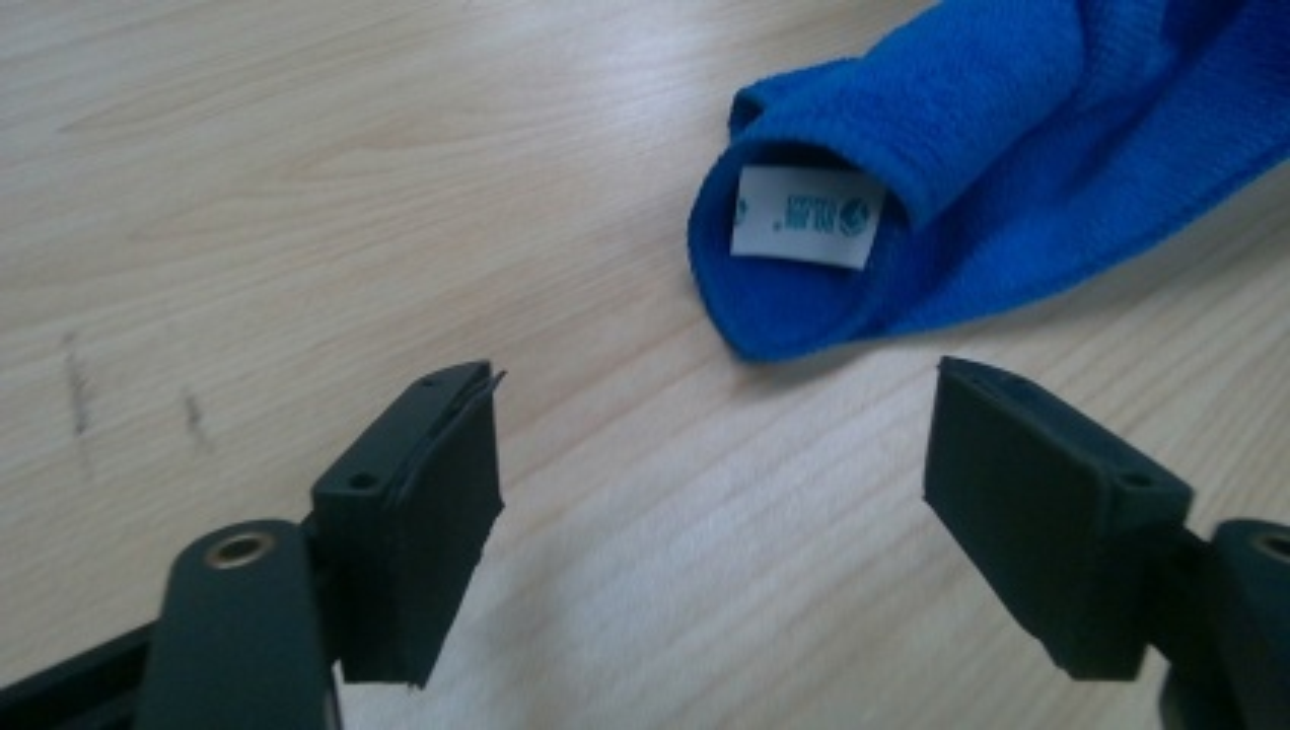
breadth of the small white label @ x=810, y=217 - 2.1 cm
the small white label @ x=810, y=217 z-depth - 14.6 cm
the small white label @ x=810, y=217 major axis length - 3.0 cm
